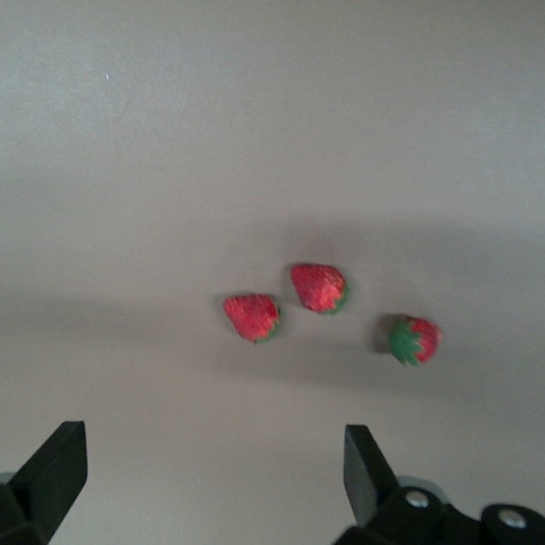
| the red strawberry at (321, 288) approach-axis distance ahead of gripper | 11.3 cm |
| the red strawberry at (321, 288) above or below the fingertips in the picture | Above |
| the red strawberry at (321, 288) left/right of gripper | Right |
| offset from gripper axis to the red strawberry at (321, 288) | Right: 5.7 cm, up: 3.8 cm |
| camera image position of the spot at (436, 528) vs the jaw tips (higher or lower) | Lower |
